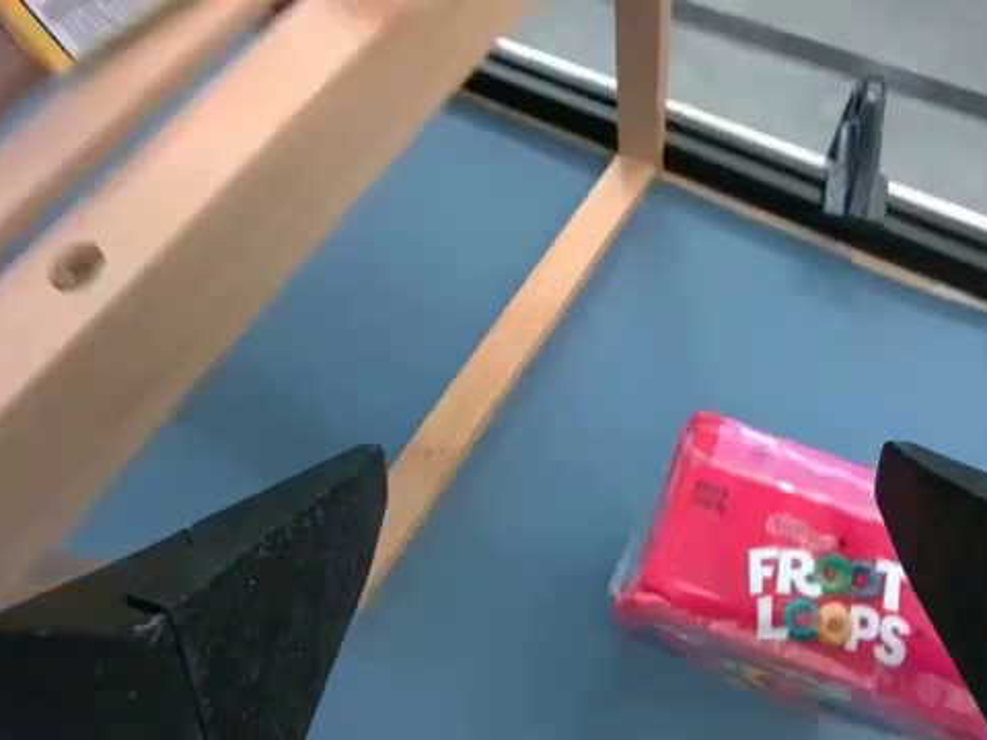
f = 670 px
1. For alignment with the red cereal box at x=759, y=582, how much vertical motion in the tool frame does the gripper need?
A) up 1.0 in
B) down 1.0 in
B
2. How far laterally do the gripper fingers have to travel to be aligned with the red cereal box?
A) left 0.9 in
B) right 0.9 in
B
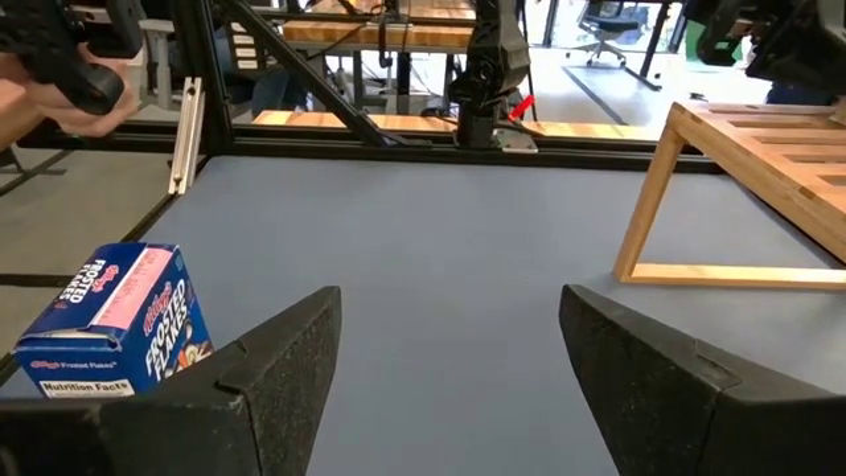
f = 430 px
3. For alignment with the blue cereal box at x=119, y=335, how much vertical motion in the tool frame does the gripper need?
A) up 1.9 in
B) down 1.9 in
B
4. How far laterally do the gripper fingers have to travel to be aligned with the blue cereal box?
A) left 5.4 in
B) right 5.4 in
A
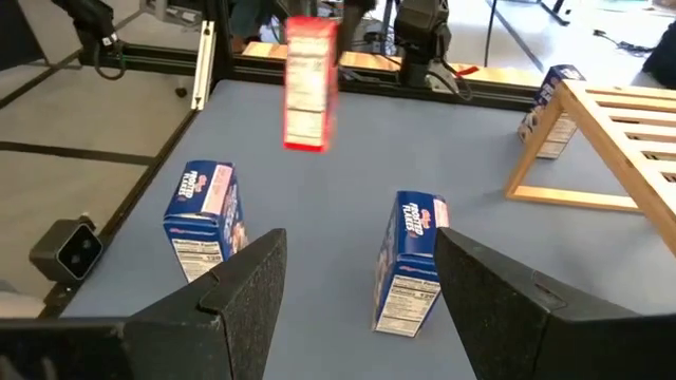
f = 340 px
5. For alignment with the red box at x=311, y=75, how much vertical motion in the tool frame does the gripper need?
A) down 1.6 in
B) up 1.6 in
B
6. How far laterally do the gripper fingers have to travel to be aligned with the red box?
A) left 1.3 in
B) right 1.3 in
A
